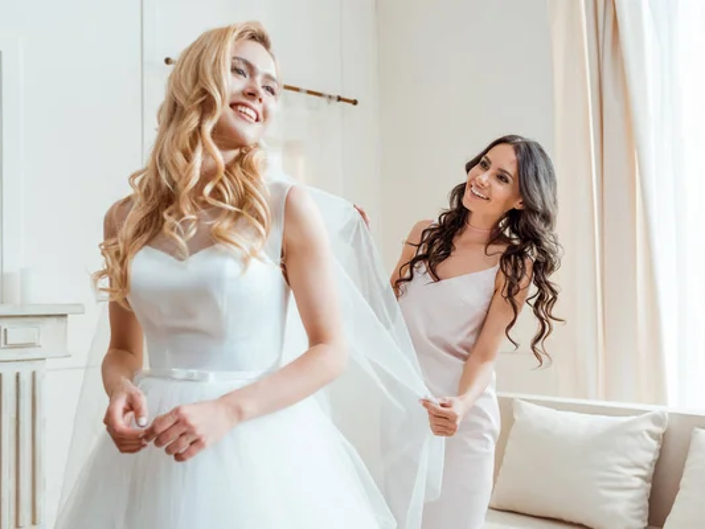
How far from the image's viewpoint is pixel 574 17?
141 inches

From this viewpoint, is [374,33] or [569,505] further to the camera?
[374,33]

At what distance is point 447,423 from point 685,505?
1045mm

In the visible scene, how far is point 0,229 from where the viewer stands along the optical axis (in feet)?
10.6

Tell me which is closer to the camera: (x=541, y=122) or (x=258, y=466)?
(x=258, y=466)

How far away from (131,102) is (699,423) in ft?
8.76

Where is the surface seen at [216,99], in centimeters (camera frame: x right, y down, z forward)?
(-23, -28, 139)

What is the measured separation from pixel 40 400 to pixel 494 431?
1.73 m

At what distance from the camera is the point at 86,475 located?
1380mm

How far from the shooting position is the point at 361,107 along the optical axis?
476 centimetres

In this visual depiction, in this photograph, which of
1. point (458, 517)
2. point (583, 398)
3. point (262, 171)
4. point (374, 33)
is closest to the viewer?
point (262, 171)

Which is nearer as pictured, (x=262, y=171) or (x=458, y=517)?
(x=262, y=171)

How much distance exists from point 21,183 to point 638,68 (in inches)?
99.6

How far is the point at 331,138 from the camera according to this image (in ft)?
14.9

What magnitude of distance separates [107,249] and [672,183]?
2.56 meters

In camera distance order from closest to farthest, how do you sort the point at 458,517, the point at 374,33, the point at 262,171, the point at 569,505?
the point at 262,171 → the point at 458,517 → the point at 569,505 → the point at 374,33

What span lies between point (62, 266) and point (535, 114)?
2.26 m

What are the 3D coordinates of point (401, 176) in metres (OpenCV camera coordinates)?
(0.28, -0.50, 4.68)

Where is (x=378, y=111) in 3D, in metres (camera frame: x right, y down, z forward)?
(0.15, -0.90, 4.84)

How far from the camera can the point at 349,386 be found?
5.26 feet

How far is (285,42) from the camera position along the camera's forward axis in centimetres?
440

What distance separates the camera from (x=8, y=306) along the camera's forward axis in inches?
113

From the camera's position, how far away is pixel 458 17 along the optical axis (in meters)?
4.37
